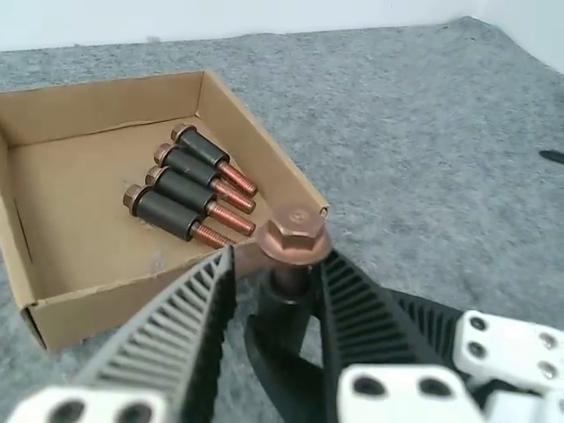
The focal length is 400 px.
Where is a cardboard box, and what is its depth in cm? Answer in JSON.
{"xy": [86, 263], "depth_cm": 26.5}
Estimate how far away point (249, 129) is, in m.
0.34
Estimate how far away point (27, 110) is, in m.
0.32
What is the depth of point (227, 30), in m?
0.55
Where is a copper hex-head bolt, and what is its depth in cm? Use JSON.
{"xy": [294, 238], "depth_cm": 11.3}
